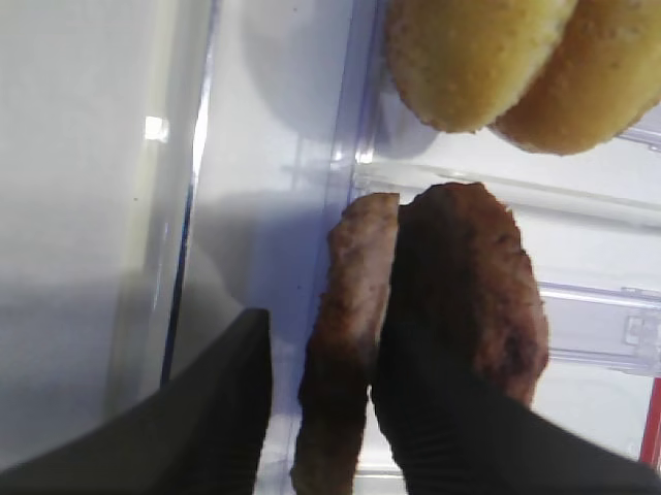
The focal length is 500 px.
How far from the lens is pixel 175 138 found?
0.180 meters

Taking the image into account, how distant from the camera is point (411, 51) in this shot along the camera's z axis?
0.457ft

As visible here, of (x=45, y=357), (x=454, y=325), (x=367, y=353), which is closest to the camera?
(x=367, y=353)

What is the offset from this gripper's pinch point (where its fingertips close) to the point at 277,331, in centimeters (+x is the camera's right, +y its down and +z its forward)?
(-2.1, 1.4, 7.3)

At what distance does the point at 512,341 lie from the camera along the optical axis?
0.370ft

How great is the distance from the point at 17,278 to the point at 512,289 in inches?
6.21

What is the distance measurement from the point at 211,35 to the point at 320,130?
51 mm

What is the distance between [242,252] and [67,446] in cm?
12.8

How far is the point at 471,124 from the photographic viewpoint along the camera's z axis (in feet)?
0.456

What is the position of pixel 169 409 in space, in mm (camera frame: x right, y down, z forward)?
(-24, 26, 74)

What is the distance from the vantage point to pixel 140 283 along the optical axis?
0.181 m

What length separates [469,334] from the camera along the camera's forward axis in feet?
0.396

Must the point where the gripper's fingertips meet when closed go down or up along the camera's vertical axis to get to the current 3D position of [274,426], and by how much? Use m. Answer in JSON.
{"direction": "down", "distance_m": 0.051}

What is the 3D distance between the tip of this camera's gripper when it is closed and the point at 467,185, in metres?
0.058

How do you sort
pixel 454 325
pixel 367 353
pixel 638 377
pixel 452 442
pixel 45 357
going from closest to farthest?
pixel 452 442
pixel 367 353
pixel 454 325
pixel 45 357
pixel 638 377

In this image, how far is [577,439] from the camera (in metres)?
0.067

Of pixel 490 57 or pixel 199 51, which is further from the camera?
pixel 199 51

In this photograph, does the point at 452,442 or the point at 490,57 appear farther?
the point at 490,57

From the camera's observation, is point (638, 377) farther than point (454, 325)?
Yes

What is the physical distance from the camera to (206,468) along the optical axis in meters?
0.066

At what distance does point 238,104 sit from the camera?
7.31 inches

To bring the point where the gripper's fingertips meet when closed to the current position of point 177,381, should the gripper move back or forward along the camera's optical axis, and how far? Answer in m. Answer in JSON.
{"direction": "back", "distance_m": 0.038}

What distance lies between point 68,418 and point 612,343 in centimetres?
22.6

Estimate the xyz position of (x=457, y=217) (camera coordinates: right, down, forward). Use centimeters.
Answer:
(3.3, -0.4, 13.5)

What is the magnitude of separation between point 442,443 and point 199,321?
13.2 cm

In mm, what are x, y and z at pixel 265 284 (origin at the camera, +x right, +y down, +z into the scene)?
(-26, 20, 193)

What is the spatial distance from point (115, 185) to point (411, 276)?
0.349 feet
